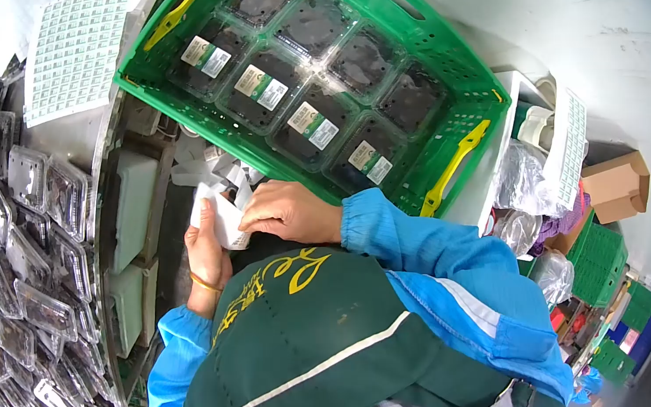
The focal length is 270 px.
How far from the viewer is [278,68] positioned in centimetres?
49.2

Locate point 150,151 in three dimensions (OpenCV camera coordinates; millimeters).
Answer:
(-533, -164, 689)

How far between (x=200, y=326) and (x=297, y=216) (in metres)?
0.197

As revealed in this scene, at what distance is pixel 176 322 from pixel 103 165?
0.332m

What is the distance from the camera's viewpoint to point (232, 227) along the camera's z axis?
352 mm

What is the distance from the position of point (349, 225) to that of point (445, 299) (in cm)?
17.6

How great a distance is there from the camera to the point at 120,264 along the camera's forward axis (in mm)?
573

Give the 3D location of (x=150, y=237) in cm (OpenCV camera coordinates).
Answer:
(-57.9, 11.2, 75.6)

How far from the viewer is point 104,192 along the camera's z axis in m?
0.403

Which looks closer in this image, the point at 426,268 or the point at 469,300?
the point at 469,300

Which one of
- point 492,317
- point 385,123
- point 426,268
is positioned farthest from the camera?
point 385,123

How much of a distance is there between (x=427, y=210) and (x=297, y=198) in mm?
288

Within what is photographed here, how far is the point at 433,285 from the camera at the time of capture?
19.7cm

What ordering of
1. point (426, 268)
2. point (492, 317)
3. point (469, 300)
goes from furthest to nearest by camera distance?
point (426, 268) → point (469, 300) → point (492, 317)

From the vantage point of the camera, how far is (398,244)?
32.9cm

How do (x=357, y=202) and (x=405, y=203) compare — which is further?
(x=405, y=203)

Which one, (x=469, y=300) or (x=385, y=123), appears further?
(x=385, y=123)

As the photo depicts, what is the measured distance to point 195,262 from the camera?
32.1cm

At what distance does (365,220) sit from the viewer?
0.328 metres

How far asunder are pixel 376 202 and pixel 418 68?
39.6cm

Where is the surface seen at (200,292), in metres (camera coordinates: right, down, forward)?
(-0.164, 0.117, 0.314)

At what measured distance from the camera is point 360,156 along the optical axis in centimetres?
54.9

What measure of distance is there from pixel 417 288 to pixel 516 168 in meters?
0.411
